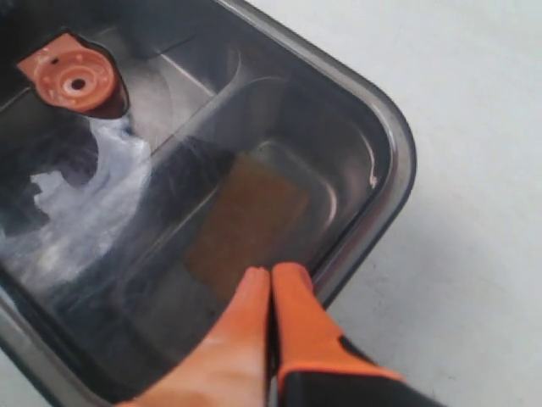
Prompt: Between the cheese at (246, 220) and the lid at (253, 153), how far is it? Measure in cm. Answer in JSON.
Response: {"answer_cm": 3.9}

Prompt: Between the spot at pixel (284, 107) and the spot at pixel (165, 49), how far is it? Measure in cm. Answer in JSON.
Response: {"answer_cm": 9.1}

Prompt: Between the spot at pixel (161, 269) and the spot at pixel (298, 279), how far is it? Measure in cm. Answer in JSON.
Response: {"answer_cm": 11.8}

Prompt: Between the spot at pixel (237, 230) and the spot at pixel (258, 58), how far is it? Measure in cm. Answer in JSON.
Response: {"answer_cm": 8.5}

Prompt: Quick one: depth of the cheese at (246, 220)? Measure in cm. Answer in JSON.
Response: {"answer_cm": 21.5}

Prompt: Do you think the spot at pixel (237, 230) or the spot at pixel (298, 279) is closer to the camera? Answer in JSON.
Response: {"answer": "spot at pixel (298, 279)"}

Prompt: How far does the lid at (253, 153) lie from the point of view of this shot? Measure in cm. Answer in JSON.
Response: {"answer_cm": 22.8}

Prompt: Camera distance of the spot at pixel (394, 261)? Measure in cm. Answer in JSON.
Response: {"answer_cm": 21.6}

